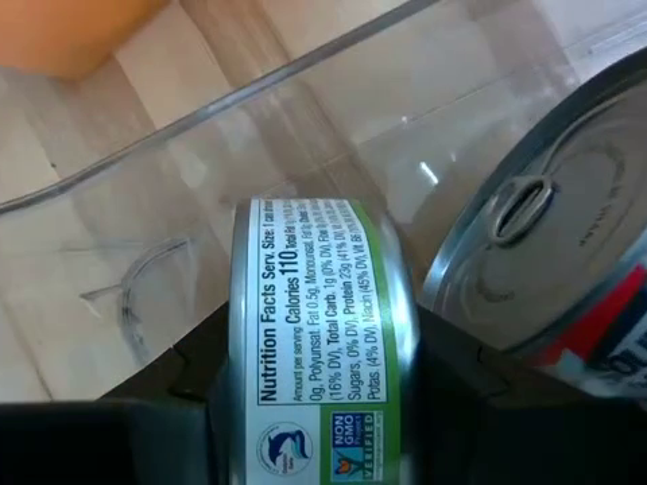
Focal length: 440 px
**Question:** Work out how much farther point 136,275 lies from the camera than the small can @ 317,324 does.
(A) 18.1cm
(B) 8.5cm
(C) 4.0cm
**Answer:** (B) 8.5cm

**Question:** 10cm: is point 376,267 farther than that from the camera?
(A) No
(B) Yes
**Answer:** (A) No

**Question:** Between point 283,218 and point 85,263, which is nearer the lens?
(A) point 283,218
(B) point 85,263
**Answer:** (A) point 283,218

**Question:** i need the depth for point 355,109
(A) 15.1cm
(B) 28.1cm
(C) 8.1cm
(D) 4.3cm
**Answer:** (A) 15.1cm

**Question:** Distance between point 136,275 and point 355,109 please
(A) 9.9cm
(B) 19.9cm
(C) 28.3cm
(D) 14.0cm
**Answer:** (A) 9.9cm

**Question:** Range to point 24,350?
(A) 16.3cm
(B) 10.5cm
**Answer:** (A) 16.3cm

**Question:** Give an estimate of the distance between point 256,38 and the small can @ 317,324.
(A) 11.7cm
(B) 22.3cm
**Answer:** (A) 11.7cm

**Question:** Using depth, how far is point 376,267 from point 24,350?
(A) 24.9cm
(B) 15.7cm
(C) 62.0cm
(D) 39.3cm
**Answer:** (B) 15.7cm

